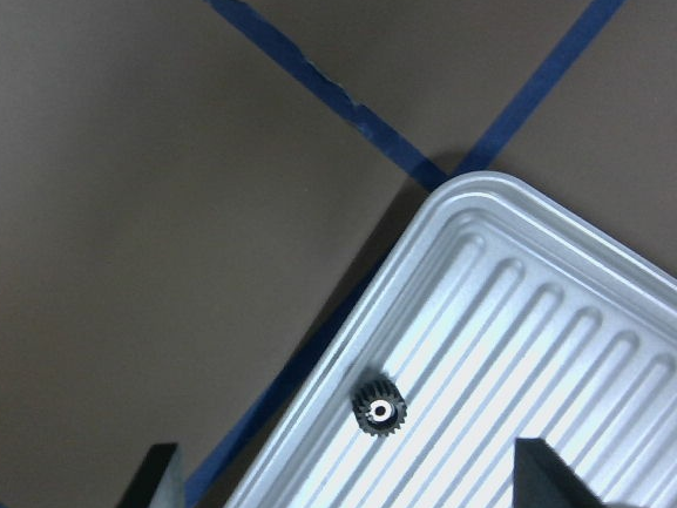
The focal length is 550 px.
<question>right of the claw: the small black toothed bearing gear at (x=378, y=402)?
a: Yes
b: No</question>
<answer>a</answer>
<question>find the forward offset of the small black toothed bearing gear at (x=378, y=402) from the fingertips along the approach axis
a: 0.065m
b: 0.031m</question>
<answer>a</answer>
